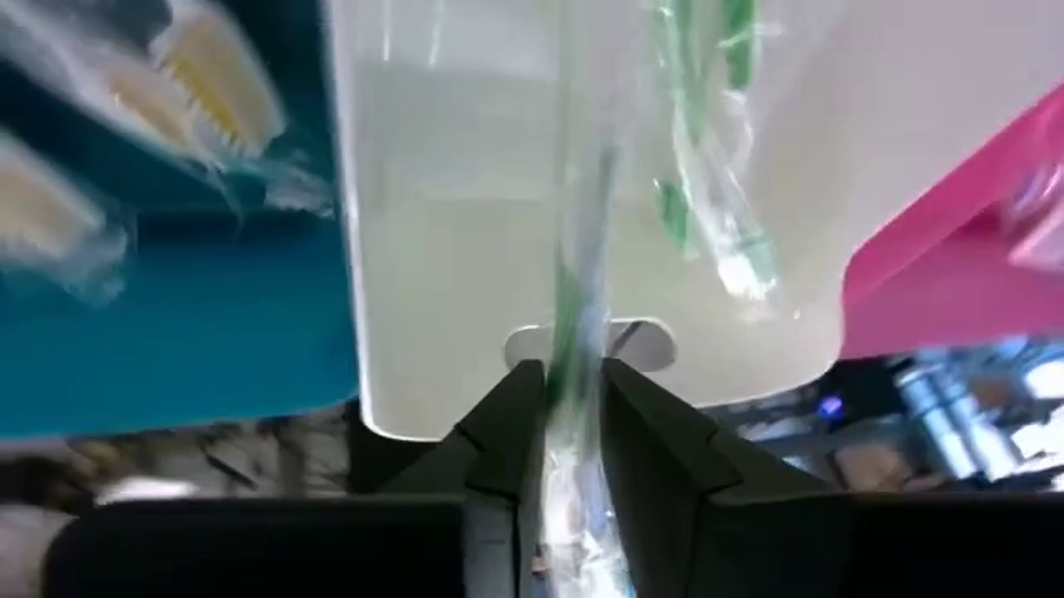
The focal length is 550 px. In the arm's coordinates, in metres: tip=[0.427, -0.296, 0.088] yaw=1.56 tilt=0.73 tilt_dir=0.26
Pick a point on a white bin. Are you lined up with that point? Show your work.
White bin: at (497, 216)
Spot straight below the gripper: (496, 101)
Offset right in the picture ≈ -0.004 m
Offset up in the picture ≈ -0.040 m
Picture right, in the arm's axes = (cos(yaw), sin(yaw)) = (cos(1.56), sin(1.56)) = (0.011, 1.000)
Picture up, in the arm's axes = (-sin(yaw), cos(yaw)) = (-1.000, 0.011)
Move = offset right × picture right + offset up × picture up = -0.004 × (0.011, 1.000) + (-0.040) × (-1.000, 0.011) = (0.040, -0.004) m
Target = tip + move = (0.427, -0.296) + (0.040, -0.004) = (0.467, -0.300) m
Length of the move = √(0.040² + (-0.004)²) = 0.040 m
Lined up (within 0.02 m)? 0.040 ≥ 0.02, so no
